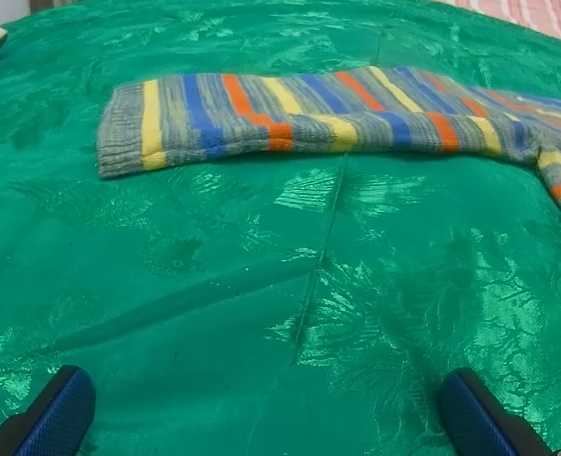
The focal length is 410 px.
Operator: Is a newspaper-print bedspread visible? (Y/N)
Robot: N
Operator: I'd like the distance from the camera to the spot at (28, 133). Measure in meters.
Robot: 0.200
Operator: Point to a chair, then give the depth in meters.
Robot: not in frame
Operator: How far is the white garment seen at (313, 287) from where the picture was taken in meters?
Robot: white garment not found
Operator: Which object has the greater depth, the green bedspread seen at (204, 281) or the spot at (329, 363)?
Robot: green bedspread seen at (204, 281)
